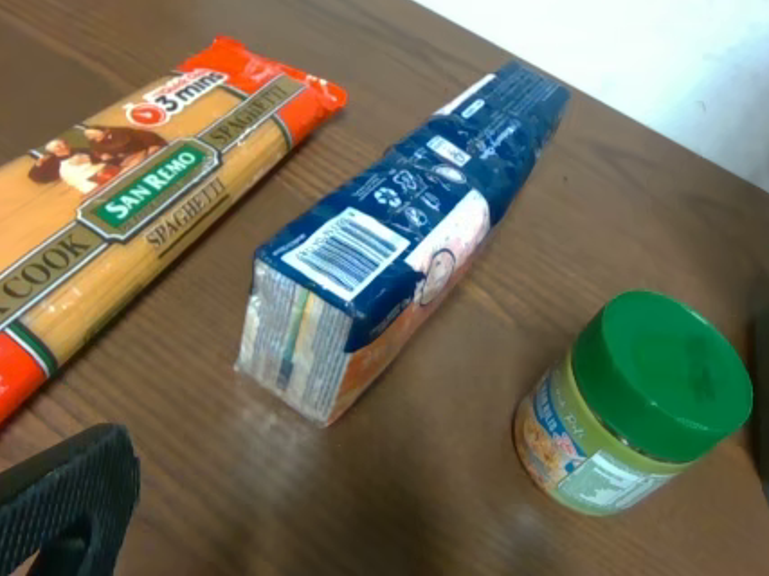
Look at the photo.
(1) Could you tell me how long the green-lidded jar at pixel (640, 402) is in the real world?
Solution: I make the green-lidded jar at pixel (640, 402) about 9.9 centimetres.
